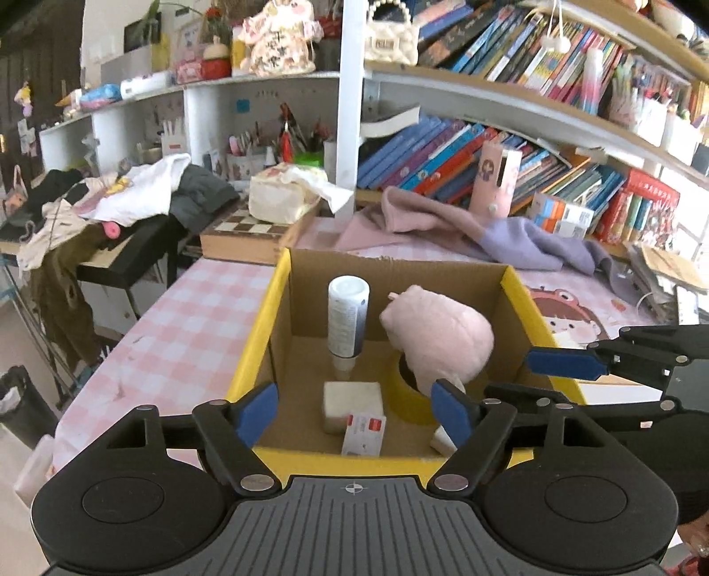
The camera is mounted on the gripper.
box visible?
Yep
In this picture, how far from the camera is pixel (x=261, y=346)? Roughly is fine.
About 23cm
